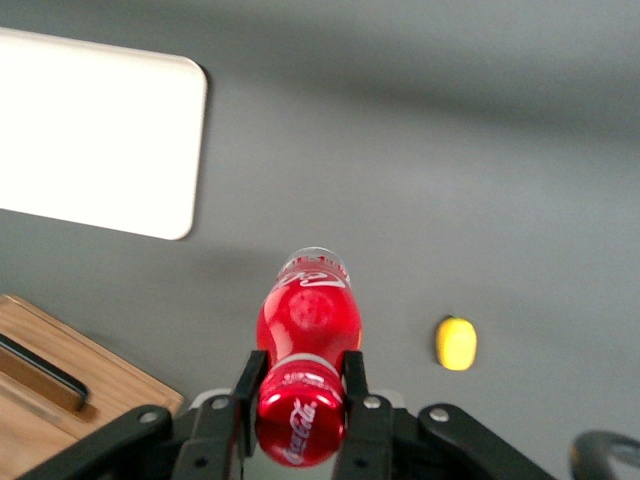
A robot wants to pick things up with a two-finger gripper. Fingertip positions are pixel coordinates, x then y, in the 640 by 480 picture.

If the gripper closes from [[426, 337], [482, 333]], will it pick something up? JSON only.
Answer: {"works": true}

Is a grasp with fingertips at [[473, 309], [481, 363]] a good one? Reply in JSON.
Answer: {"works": false, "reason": "slips"}

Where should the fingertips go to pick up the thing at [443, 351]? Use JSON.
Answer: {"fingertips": [[430, 341], [478, 340]]}

